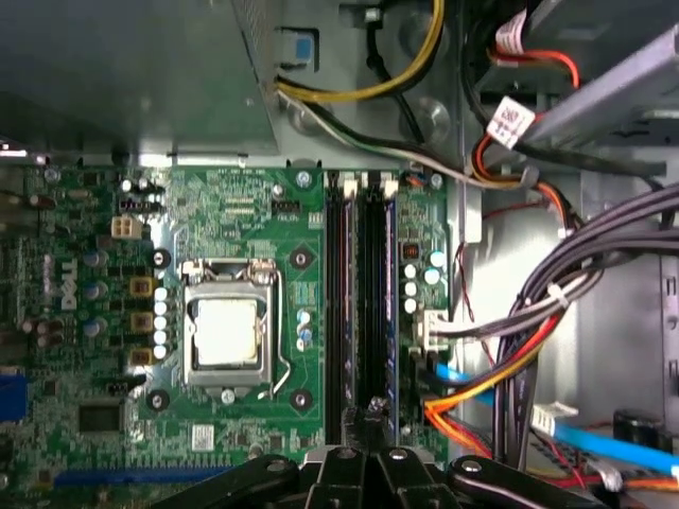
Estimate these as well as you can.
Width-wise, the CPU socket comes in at 5 cm.
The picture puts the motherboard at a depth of 22 cm.
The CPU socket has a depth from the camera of 22 cm.
